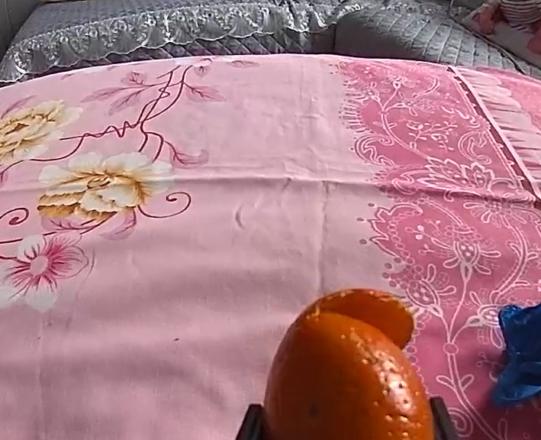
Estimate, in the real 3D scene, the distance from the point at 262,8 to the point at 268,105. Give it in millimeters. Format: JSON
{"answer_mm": 995}
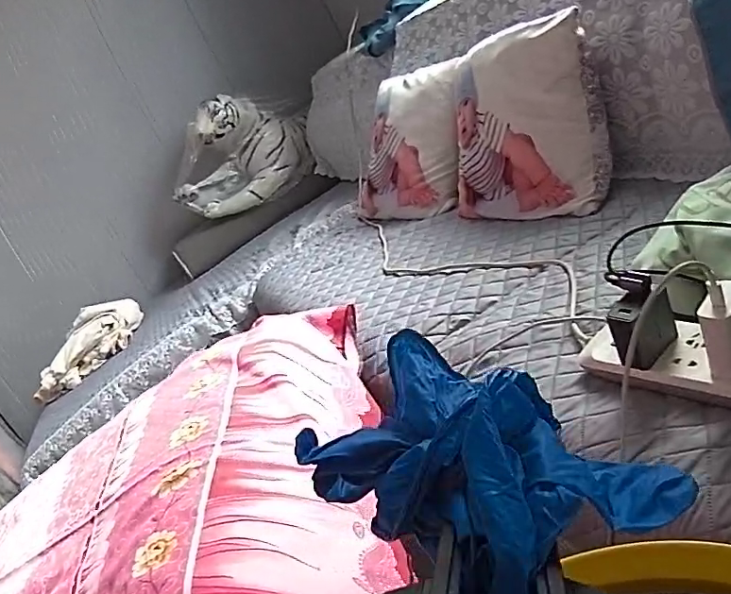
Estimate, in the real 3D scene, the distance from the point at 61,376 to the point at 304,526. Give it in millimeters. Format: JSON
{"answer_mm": 1870}
